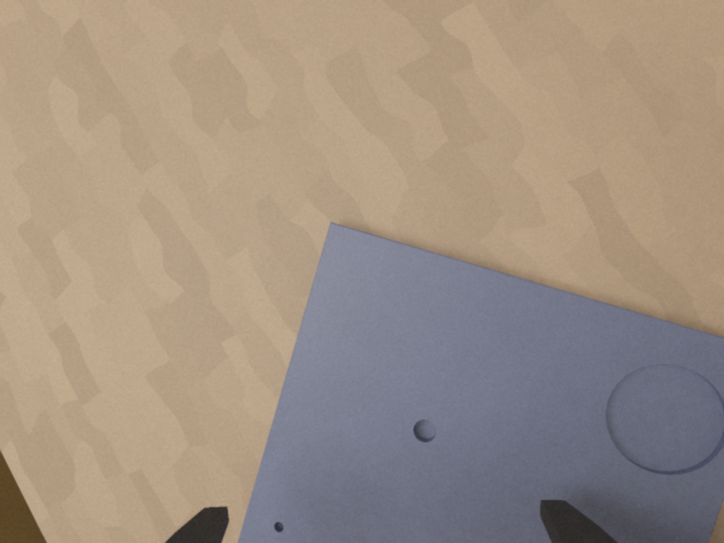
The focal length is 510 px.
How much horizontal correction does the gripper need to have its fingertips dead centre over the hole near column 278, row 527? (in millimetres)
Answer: approx. 57 mm
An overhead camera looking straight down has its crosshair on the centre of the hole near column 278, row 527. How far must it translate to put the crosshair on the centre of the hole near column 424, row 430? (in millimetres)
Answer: approx. 76 mm
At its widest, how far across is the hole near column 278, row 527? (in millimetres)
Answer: approx. 4 mm
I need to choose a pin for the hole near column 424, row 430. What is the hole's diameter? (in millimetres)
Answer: approx. 9 mm
